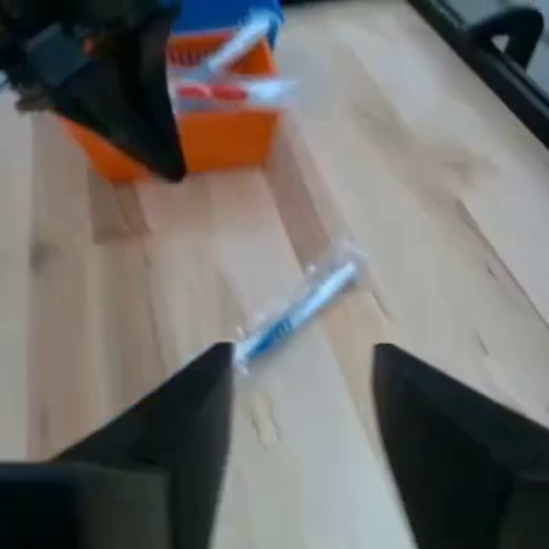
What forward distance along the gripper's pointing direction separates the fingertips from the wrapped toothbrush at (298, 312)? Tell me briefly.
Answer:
18.3 cm more.
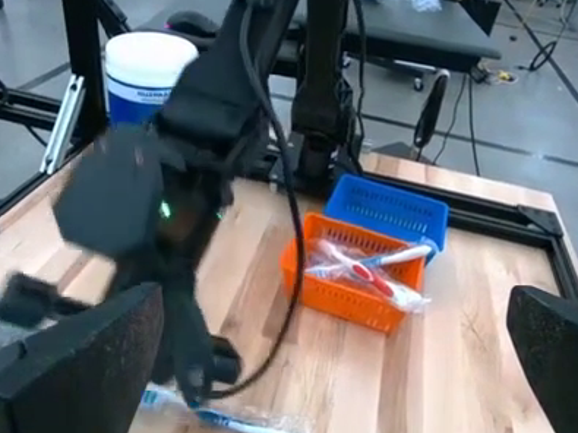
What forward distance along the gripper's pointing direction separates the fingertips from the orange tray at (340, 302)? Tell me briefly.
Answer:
36.2 cm more.
